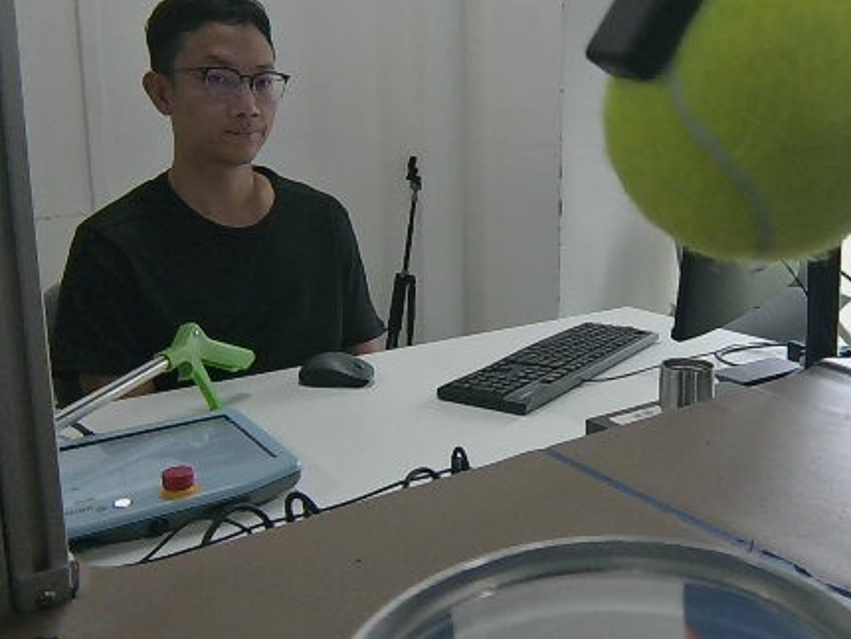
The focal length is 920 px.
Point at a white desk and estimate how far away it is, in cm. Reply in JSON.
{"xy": [499, 428], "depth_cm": 113.2}
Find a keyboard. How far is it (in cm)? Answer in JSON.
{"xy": [547, 366], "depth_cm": 133.8}
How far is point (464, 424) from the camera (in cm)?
113.9
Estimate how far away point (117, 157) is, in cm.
234.9
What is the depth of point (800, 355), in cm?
138.4
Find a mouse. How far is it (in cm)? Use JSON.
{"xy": [337, 370], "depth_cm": 129.2}
